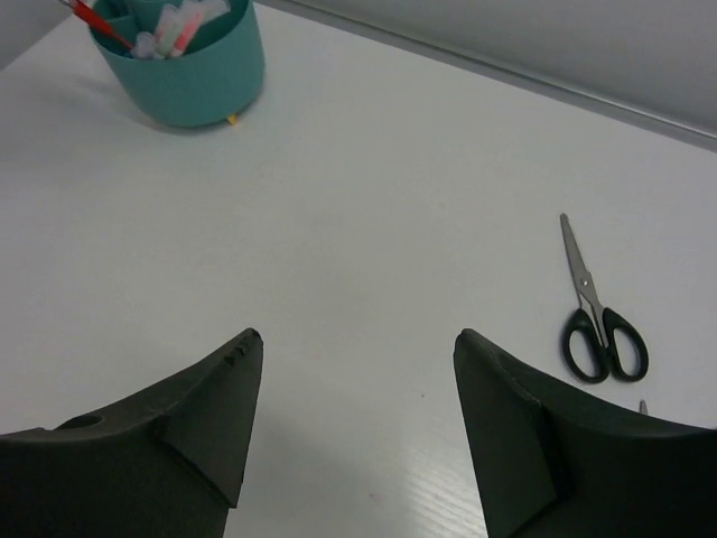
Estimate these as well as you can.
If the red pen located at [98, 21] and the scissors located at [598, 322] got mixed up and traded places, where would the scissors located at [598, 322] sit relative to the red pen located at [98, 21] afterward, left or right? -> left
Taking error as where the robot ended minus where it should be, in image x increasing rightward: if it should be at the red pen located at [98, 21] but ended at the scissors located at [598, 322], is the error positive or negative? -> positive
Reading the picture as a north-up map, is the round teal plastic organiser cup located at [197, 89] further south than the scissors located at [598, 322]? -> no
